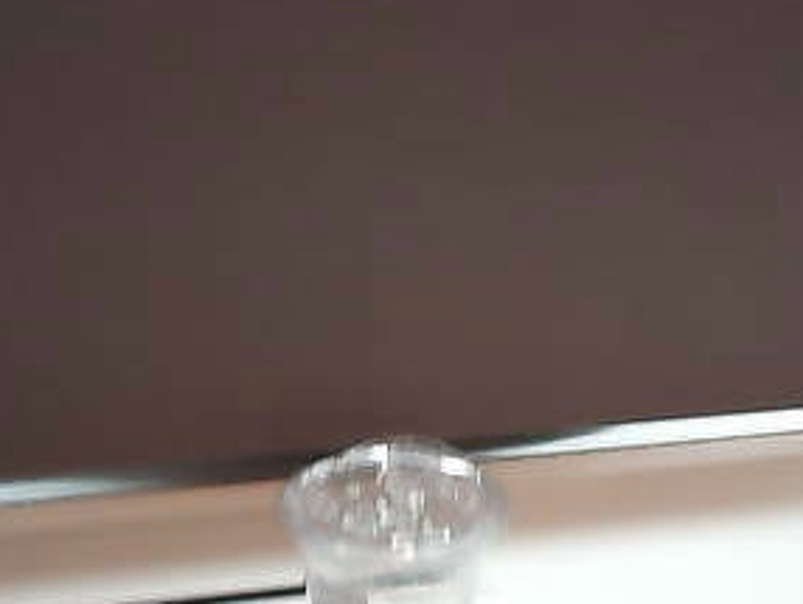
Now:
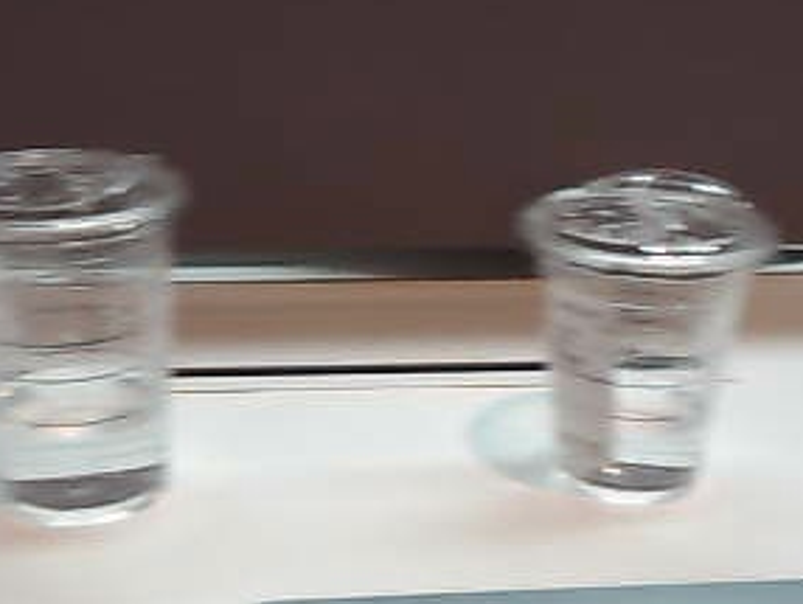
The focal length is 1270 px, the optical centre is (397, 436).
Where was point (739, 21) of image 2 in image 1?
[475, 243]
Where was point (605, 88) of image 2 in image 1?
[357, 307]
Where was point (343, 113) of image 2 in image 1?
[109, 343]
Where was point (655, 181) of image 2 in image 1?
[394, 456]
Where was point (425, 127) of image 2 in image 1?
[190, 351]
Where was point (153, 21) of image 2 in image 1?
out of view
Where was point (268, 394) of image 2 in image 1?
out of view
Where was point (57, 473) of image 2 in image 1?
out of view
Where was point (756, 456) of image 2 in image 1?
out of view
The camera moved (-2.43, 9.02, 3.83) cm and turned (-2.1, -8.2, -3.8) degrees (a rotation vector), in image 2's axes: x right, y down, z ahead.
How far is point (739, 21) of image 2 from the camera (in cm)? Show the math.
Same point in image 1: (475, 243)
Lens distortion: small
Without the rotation = (475, 243) rotated by (2.1, 8.2, 3.8) degrees = (676, 203)
Shift in y = 203 − 21 = 182 px
Pixels from centre = 203 − 436 = -233 px
Depth = (focal length × move down − pixels from centre × move ahead) / shift = (1270 × 9.02 − (-233) × 3.83) / 182 = (11455.4 − (-892.39)) / 182 = 12347.79 / 182 = 67.8 cm
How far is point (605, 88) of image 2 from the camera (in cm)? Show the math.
Same point in image 1: (357, 307)
Lens distortion: small
Without the rotation = (357, 307) rotated by (2.1, 8.2, 3.8) degrees = (550, 262)
Shift in y = 262 − 88 = 174 px
Pixels from centre = 262 − 436 = -174 px
Depth = (focal length × move down − pixels from centre × move ahead) / shift = (1270 × 9.02 − (-174) × 3.83) / 174 = (11455.4 − (-666.42)) / 174 = 12121.82 / 174 = 69.7 cm
